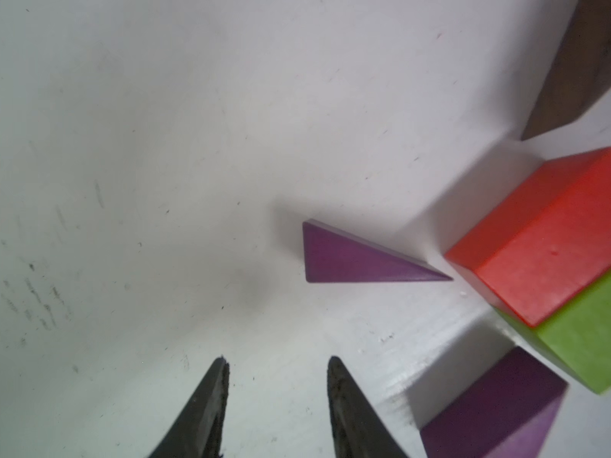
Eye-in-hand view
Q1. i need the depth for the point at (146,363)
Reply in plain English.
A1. Roughly 16.1 cm from the viewpoint.

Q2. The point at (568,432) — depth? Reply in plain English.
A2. Roughly 13.4 cm.

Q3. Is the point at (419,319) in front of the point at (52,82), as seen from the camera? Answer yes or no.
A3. yes

